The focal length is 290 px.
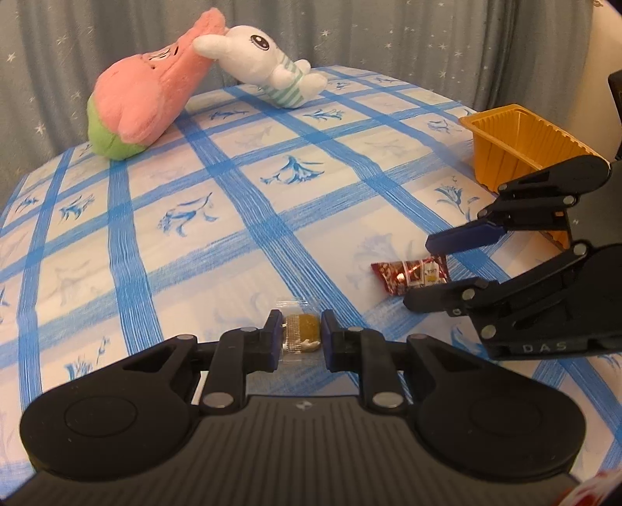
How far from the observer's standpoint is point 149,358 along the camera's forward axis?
0.077 meters

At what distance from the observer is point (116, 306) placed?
7.02 inches

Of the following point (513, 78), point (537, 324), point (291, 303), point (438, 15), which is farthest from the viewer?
point (513, 78)

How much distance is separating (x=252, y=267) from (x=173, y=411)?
15.2cm

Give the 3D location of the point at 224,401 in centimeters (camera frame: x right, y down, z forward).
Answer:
(-1.9, 3.6, 6.0)

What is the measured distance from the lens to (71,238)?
228 millimetres

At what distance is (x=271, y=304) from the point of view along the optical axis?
0.600 feet

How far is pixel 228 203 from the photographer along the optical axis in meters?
0.250

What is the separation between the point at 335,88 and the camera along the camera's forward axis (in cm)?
48.1

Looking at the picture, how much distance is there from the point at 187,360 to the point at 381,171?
25.6 cm

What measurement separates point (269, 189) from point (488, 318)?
20.8cm

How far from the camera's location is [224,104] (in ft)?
1.462

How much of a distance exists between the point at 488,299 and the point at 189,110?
0.505m

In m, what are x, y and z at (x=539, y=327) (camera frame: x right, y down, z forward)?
(0.092, 0.032, 0.083)

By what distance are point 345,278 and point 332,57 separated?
72.3 centimetres

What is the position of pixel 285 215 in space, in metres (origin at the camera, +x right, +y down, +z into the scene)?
(-0.015, -0.025, 0.238)

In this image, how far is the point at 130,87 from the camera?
0.264 meters

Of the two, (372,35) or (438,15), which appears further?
(438,15)

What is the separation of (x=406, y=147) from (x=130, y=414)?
0.350 m

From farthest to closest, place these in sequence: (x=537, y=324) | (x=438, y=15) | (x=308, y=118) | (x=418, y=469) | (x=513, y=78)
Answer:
1. (x=513, y=78)
2. (x=438, y=15)
3. (x=308, y=118)
4. (x=537, y=324)
5. (x=418, y=469)

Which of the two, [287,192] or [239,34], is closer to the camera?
[287,192]

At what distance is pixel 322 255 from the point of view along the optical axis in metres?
0.210

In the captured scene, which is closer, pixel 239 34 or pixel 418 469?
pixel 418 469
